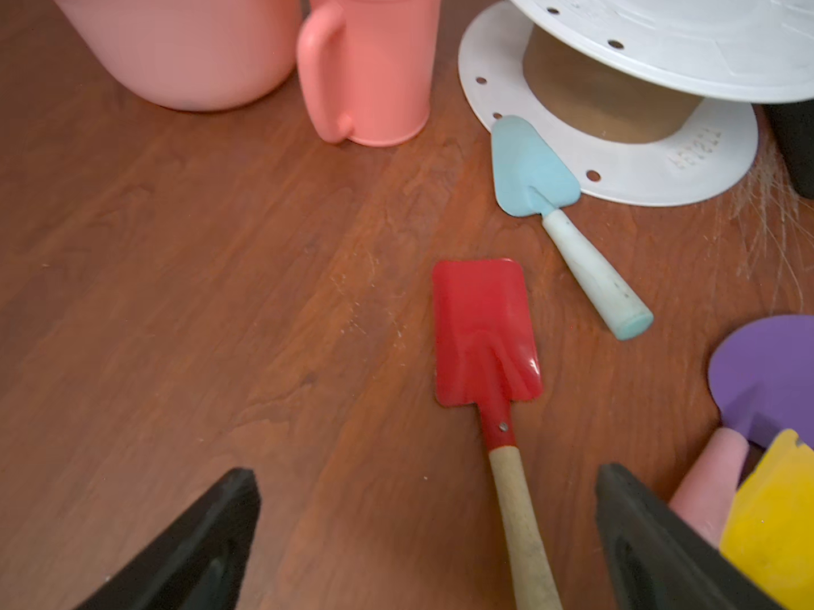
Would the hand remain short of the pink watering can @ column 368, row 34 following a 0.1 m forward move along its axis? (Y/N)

Y

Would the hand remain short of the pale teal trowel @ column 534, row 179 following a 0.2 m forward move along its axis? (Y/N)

Y

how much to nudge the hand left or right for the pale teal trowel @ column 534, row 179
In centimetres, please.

My estimate is 8.4 cm right.

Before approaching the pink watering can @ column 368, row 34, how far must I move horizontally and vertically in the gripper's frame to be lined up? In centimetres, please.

The gripper should go 4.2 cm left and 10.6 cm up.

